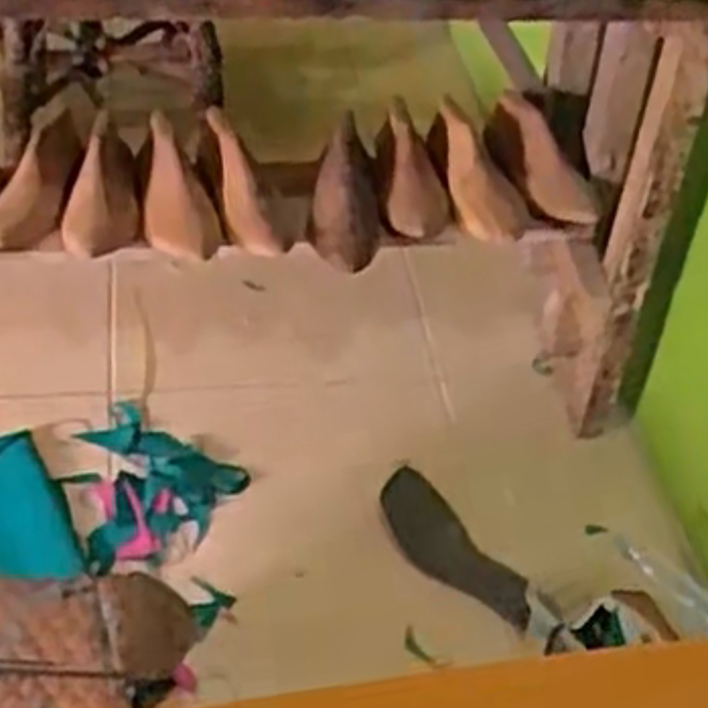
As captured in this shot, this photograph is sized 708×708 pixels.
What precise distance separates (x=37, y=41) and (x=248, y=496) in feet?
2.258

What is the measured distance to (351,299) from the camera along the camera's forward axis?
1565 mm

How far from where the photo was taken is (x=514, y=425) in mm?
1550

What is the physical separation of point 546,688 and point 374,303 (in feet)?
3.785

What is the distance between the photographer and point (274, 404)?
5.149ft

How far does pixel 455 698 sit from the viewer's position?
0.424 m

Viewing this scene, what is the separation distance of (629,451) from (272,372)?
1.457 ft

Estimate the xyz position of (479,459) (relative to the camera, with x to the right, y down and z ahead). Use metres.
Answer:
(0.154, 0.128, 1.546)

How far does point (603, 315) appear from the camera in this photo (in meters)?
1.367

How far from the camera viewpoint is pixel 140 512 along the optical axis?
1.361 metres

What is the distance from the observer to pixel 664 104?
1.186 metres

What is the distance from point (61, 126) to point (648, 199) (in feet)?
2.206

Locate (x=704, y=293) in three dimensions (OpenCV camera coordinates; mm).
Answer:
(362, -63, 1296)

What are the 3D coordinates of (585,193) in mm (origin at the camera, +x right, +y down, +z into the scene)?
(253, -176, 1375)

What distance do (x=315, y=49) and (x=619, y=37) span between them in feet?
2.892

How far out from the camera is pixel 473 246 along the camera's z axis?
1.503 m

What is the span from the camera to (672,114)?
1194 mm
